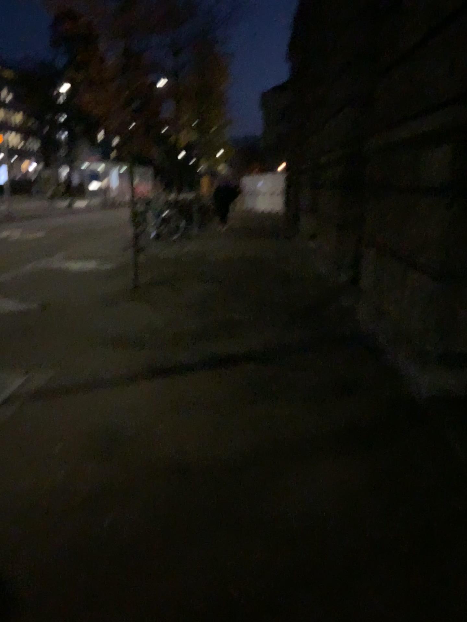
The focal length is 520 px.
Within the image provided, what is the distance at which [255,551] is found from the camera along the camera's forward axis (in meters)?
1.92

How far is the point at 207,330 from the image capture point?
15.8 ft

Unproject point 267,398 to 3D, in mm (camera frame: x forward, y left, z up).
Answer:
(3322, -223, -601)

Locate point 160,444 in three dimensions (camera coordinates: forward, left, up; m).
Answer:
(2.70, 0.37, -0.73)

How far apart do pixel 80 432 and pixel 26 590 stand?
3.75ft

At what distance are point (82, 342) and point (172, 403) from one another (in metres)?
1.56

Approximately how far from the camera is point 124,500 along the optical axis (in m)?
2.22

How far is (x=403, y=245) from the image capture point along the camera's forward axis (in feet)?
12.8

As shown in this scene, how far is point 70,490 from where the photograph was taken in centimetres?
229

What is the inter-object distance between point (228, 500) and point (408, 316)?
82.5 inches

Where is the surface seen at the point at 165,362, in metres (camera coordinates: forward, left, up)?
(3.97, 0.51, -0.44)

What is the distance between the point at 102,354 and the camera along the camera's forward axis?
13.6 feet

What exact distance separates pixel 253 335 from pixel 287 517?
261 cm

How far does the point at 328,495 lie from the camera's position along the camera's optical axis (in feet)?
7.49

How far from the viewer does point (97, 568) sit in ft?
5.98

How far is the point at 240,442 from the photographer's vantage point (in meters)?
2.74

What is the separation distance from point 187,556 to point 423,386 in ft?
6.96
